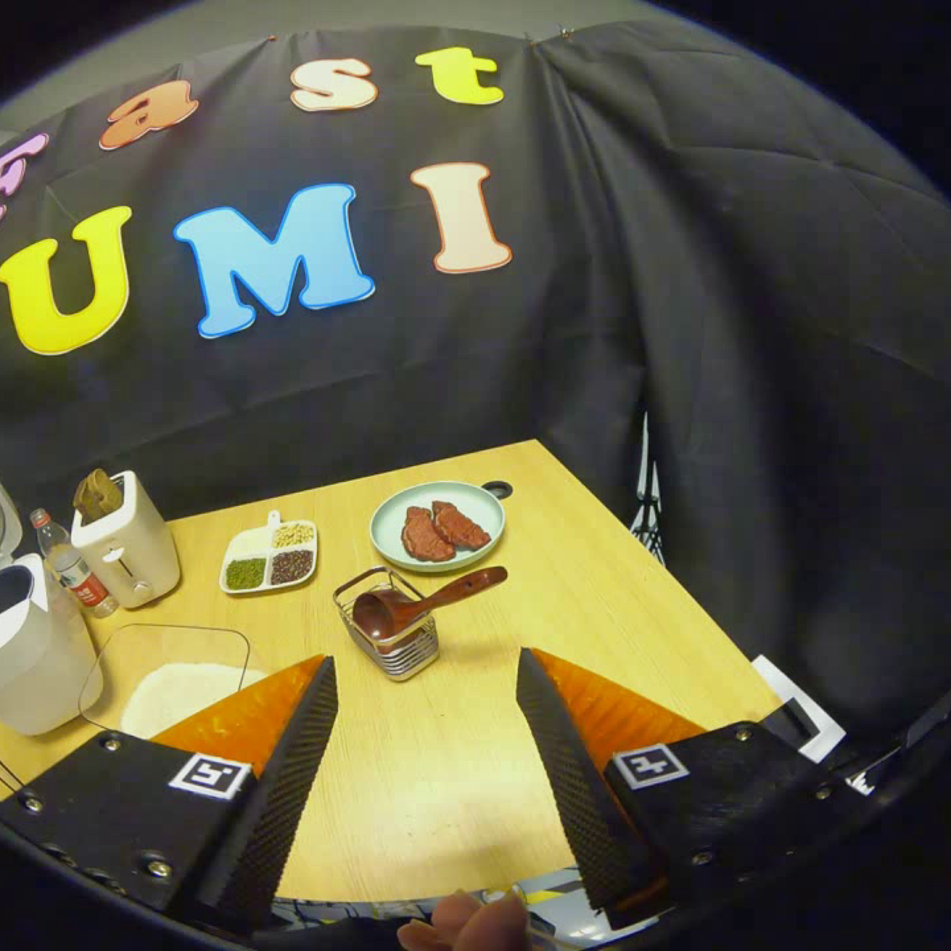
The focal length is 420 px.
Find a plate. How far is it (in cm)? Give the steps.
Pixel: (477, 503)
Endpoints: (370, 527), (505, 527)
Size in the image = 505 - 370 = 135 px
Actual size ≈ 20.3 cm
Distance = focal length * actual size / size in the image = 420 * 20.3 / 135 = 63.2 cm
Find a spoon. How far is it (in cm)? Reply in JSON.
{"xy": [383, 612], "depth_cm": 41.5}
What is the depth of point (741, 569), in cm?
67.3
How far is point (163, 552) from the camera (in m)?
0.58
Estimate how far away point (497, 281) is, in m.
0.73
